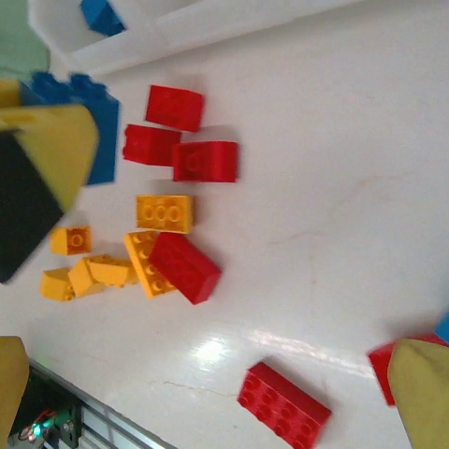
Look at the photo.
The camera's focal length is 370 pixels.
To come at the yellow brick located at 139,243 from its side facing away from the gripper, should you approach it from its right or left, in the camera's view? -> Left
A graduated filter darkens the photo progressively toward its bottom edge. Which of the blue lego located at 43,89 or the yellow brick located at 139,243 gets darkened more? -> The yellow brick
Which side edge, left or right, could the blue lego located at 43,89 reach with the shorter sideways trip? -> Left
